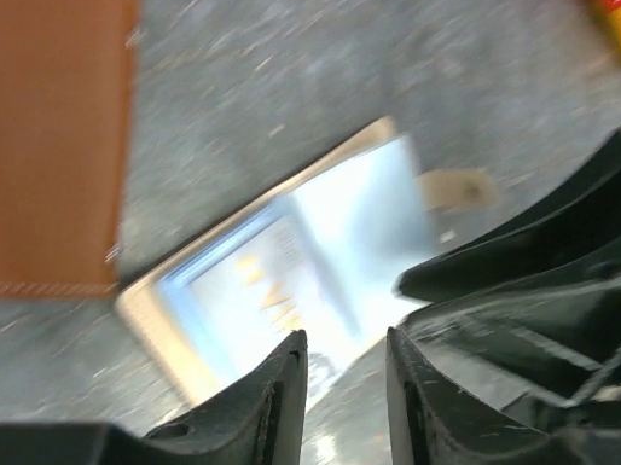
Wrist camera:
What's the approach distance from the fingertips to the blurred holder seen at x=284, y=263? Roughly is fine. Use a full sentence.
To be level with the blurred holder seen at x=284, y=263, the gripper must still advance 6 cm.

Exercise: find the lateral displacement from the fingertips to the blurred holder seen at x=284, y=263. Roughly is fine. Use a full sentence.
The side offset from the fingertips to the blurred holder seen at x=284, y=263 works out to 3 cm left.

